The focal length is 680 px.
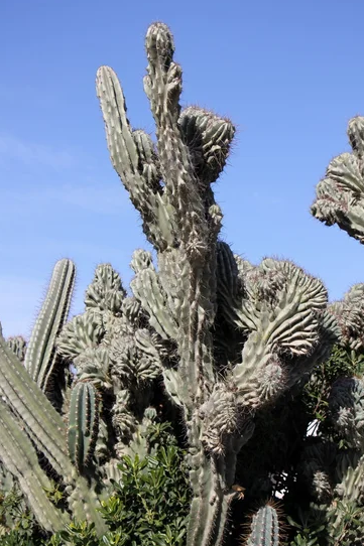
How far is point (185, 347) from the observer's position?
4.46 metres

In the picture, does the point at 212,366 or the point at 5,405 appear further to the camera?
the point at 5,405

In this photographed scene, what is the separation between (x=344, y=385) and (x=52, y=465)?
231cm

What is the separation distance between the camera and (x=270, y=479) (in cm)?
548

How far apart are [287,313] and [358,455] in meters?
1.57

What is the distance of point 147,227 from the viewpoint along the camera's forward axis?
4880 mm

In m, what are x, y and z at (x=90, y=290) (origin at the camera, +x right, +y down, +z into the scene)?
(-0.82, 0.16, 6.02)

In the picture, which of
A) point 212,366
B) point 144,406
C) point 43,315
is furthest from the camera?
point 43,315

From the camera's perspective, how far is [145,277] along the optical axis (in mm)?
4869

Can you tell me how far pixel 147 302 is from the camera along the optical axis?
480 cm

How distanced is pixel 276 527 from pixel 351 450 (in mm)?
1130

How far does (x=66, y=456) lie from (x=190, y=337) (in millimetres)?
1427

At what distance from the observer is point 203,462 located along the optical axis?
4382mm

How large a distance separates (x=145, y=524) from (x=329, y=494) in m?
1.45

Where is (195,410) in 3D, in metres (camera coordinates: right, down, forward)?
(0.09, 0.90, 4.41)

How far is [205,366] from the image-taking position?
448 cm

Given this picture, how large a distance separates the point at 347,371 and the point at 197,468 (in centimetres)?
227

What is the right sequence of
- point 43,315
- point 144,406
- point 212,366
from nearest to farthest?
point 212,366, point 144,406, point 43,315

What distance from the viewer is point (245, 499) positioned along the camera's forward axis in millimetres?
5270

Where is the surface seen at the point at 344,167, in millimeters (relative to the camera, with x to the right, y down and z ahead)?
(1459, -947, 6056)

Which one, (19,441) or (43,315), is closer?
(19,441)

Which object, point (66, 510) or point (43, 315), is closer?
point (66, 510)

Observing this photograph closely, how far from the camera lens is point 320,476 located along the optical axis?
516 cm
